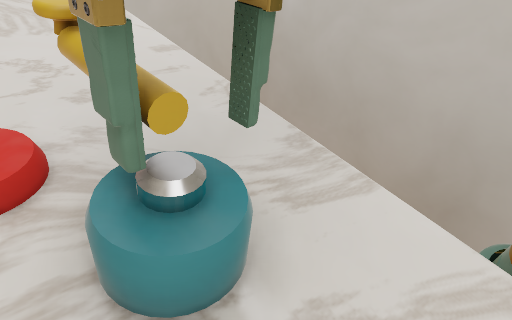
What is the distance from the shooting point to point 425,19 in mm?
1279

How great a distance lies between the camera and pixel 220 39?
7.000 feet

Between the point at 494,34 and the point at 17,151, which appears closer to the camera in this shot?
the point at 17,151

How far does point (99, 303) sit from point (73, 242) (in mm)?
53

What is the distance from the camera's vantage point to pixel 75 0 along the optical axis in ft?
0.436

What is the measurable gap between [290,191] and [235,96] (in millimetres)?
110

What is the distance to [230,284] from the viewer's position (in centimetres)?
20.9

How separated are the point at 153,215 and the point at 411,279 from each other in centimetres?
17.9

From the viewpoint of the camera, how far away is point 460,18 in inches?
46.69

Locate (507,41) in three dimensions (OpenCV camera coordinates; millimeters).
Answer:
(813, -383, 1098)

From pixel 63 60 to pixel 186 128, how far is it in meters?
0.243

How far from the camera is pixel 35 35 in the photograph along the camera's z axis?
1.757ft

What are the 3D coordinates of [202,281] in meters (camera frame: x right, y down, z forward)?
(-0.029, 0.066, 0.185)

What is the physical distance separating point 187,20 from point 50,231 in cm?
191.5

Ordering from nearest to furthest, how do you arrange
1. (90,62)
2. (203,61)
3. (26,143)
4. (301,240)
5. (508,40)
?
(90,62) < (301,240) < (26,143) < (508,40) < (203,61)

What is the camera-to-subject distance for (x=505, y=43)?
1.104 m

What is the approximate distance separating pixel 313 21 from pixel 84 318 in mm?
1749

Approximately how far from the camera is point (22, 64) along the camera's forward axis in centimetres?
44.5

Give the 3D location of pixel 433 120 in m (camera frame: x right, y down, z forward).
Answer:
(0.712, -0.159, 1.364)

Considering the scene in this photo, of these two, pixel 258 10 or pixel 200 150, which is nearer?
pixel 258 10

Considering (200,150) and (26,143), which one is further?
(200,150)

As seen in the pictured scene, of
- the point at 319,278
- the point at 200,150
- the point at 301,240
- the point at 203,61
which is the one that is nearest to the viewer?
the point at 319,278

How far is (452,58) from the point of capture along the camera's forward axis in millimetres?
1243
